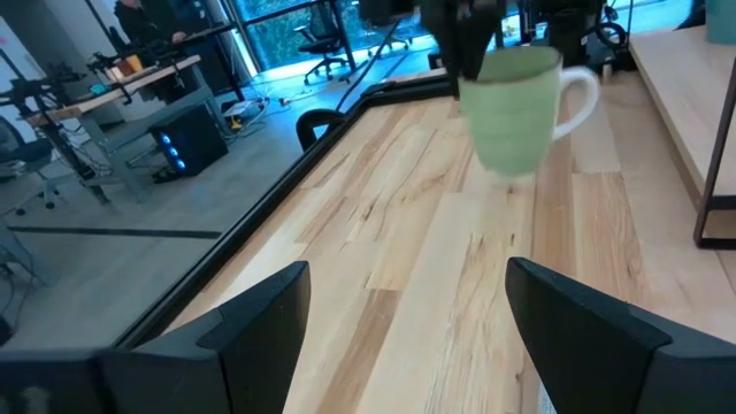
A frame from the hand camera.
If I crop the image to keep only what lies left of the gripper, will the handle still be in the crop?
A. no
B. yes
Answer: A
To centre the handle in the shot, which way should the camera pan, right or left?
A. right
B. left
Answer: A
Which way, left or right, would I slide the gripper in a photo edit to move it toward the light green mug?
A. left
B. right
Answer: B
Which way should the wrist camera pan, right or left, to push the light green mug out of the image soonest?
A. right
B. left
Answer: B
